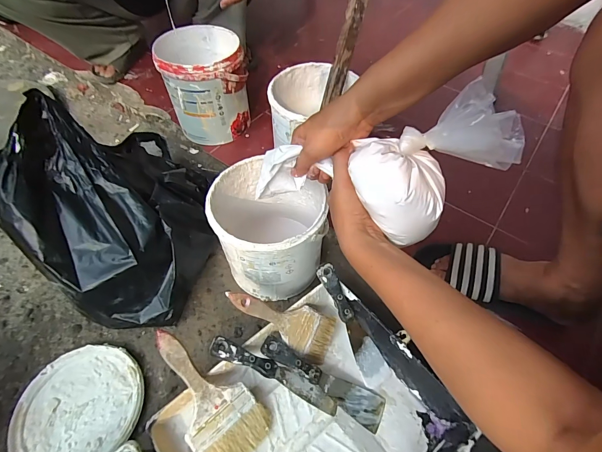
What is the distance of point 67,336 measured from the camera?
55.2cm

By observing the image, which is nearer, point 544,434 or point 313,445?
point 544,434

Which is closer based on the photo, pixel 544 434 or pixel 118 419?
pixel 544 434

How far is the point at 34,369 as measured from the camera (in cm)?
52.0

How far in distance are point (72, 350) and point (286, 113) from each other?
20.98 inches

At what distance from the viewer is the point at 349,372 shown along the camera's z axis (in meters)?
0.521

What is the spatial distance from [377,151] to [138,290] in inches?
17.00

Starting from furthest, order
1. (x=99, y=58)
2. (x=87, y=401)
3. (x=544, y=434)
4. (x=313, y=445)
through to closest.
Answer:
1. (x=99, y=58)
2. (x=87, y=401)
3. (x=313, y=445)
4. (x=544, y=434)

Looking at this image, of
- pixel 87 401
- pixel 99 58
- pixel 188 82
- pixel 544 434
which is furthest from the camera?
pixel 99 58

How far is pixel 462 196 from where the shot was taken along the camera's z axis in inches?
27.66

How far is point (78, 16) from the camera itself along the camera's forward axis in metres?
0.816

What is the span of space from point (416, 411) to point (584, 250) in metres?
0.321

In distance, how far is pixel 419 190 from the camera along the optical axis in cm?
34.5

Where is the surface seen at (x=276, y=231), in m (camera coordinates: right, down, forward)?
(-0.050, 0.012, 0.665)

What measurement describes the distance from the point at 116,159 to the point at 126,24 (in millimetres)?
618

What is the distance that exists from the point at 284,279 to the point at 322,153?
0.742 feet

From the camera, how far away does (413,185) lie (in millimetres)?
345

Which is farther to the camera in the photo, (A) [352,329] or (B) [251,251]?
(A) [352,329]

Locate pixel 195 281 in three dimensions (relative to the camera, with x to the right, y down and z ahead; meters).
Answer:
(-0.200, 0.106, 0.613)

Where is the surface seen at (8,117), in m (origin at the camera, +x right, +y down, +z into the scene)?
(-0.792, -0.293, 0.877)

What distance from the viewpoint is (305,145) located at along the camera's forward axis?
40.2cm

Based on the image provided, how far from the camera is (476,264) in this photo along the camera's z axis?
54.9cm

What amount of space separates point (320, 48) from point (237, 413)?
3.574 ft
